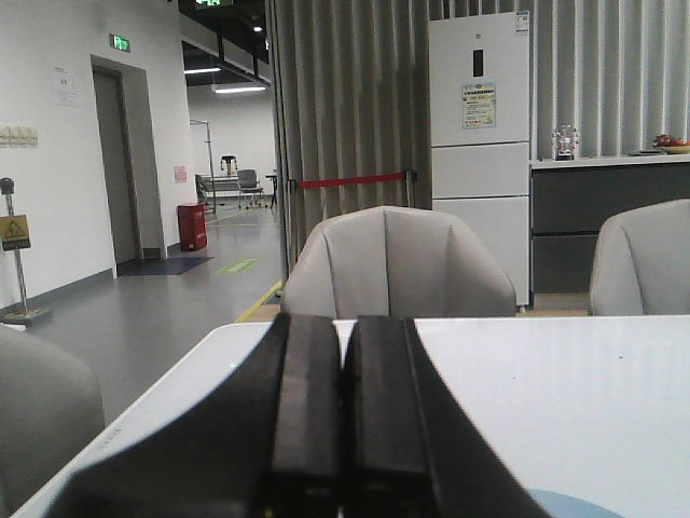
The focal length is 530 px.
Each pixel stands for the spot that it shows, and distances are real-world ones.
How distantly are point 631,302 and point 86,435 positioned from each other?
3.078 ft

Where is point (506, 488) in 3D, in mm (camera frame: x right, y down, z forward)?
(21, 33, 68)

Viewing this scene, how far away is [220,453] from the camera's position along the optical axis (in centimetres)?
7.0

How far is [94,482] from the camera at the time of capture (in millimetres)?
63

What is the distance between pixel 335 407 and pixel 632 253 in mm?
1106

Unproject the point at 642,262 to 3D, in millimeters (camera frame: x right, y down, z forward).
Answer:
(574, 54, 1034)

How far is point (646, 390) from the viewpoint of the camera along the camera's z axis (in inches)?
24.26

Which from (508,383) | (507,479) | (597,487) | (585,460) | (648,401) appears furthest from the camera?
(508,383)

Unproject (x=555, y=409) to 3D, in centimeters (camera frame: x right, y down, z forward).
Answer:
(22.9, 19.0, 58.1)

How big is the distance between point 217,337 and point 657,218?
876mm

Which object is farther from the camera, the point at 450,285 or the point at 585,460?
the point at 450,285

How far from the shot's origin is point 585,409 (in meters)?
0.578

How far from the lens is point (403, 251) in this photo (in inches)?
47.32

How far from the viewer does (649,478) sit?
45.4cm

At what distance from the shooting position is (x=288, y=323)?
0.107 metres

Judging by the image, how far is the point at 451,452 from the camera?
0.074 m

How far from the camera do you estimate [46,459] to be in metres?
0.651

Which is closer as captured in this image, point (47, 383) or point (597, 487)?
point (597, 487)

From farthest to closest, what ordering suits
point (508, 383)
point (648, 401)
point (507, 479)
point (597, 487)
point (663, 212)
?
point (663, 212) > point (508, 383) > point (648, 401) > point (597, 487) > point (507, 479)

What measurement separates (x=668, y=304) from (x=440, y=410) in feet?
3.678

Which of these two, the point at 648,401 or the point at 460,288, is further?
the point at 460,288

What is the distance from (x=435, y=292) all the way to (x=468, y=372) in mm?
482
